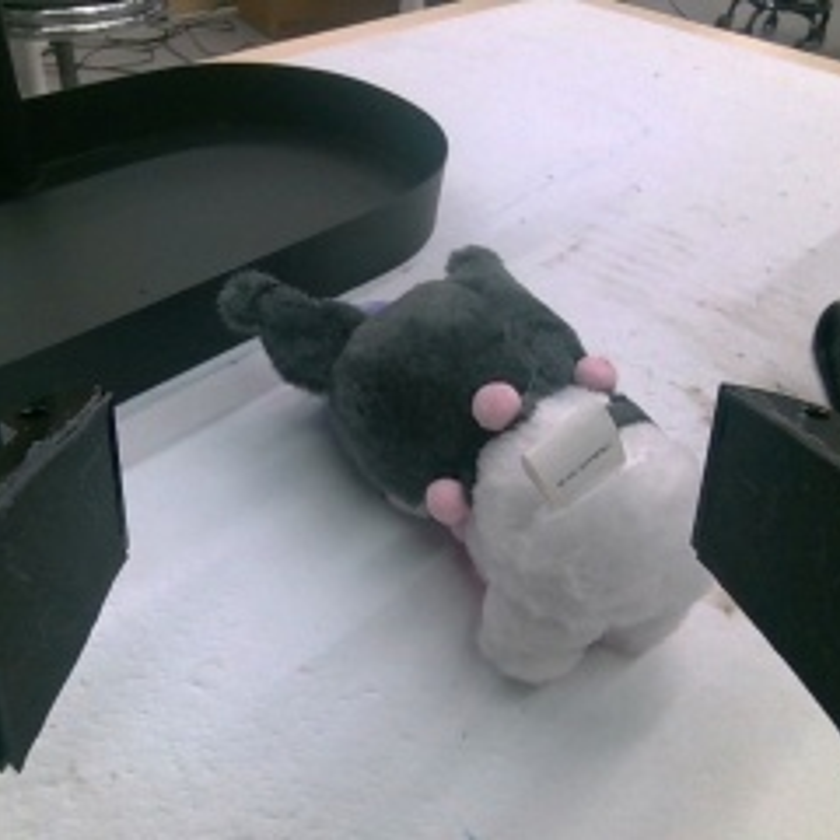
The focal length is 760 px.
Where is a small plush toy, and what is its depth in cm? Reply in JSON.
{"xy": [495, 435], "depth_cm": 16.5}
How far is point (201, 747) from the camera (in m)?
0.15
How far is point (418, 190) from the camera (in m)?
0.28
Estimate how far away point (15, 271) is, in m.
0.27
